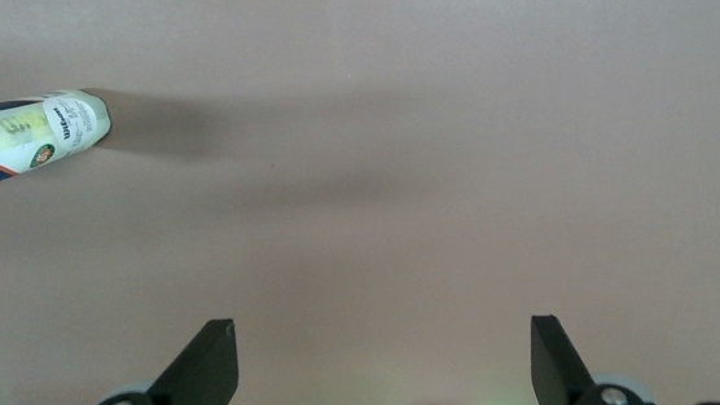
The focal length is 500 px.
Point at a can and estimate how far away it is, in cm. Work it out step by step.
Position in the image: (52, 131)
Edge pixels: (44, 96), (58, 159)
Size in pixels = sqrt((58 - 44)^2 + (159 - 96)^2) = 65 px
True size: about 6.8 cm
Distance = focal length * true size / size in pixels = 500 * 6.8 / 65 = 52.3 cm
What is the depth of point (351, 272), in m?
0.662
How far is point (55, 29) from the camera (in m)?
0.589
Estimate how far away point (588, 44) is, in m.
0.581
